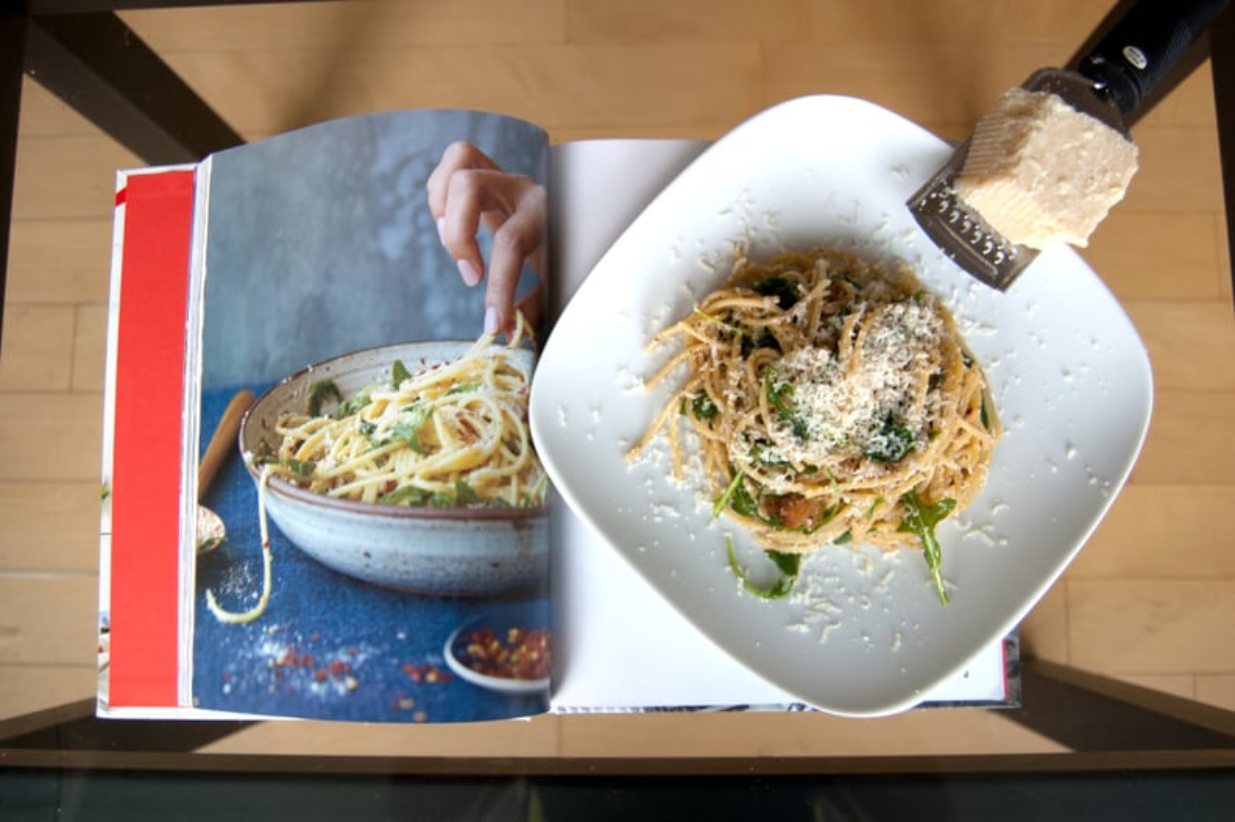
Please report the distance between the lens and the cookbook page at [360, 439].

46.9 centimeters

What's the distance from my viewpoint to the spaghetti pasta at [827, 406]?

46.1 centimeters

What is the Euclidean distance between the cookbook page at [360, 439] and the spaghetti pasta at [827, 406]?

20.2 centimeters

What distance separates the white square plate at [853, 588] from the camera?

48.5 centimeters

